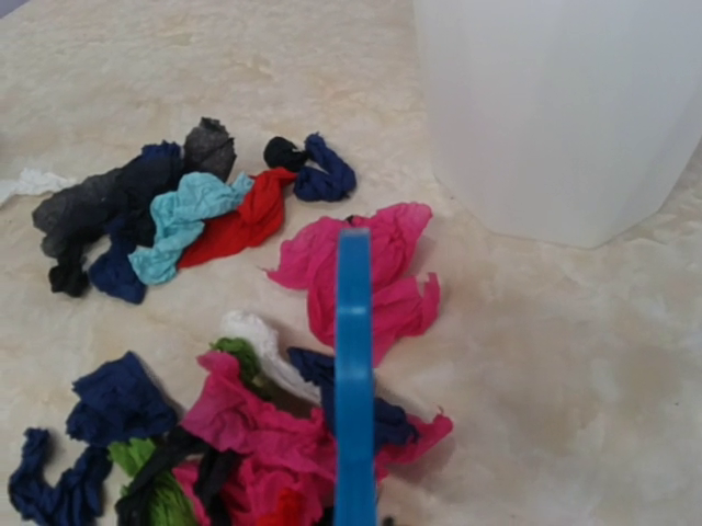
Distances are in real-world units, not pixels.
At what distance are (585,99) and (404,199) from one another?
151 mm

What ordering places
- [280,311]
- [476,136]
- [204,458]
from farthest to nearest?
1. [280,311]
2. [476,136]
3. [204,458]

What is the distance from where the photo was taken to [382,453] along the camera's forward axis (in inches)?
9.23

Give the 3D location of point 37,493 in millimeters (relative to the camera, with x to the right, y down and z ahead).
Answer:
(-158, 118, 253)

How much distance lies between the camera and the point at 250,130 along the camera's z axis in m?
0.421

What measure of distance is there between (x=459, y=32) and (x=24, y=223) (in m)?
0.336

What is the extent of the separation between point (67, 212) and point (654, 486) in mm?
385

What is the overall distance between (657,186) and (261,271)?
0.777 feet

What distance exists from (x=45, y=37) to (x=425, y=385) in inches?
23.50

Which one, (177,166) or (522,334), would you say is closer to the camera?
(522,334)

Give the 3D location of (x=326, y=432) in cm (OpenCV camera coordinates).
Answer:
(-0.8, 7.3, 23.6)

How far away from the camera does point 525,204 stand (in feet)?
0.995

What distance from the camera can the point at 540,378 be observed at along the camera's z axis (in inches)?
10.78

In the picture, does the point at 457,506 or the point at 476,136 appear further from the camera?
the point at 476,136

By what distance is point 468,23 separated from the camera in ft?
0.754

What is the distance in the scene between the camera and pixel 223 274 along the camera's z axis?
336 millimetres

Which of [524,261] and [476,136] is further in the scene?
[524,261]

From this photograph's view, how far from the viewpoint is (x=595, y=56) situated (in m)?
0.209

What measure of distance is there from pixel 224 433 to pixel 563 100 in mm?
208

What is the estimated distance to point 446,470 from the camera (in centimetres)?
25.0

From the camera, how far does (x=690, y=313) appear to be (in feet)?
0.939

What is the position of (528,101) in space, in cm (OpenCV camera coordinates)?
(8.3, -7.4, 24.2)

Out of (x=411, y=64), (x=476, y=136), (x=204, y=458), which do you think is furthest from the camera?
(x=411, y=64)
